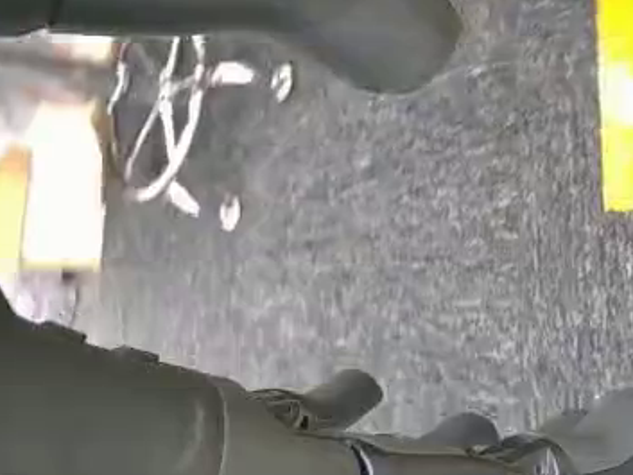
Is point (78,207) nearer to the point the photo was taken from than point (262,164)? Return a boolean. false
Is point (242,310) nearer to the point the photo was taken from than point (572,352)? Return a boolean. false
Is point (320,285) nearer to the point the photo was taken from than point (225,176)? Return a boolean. true
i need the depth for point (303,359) 98.3 centimetres
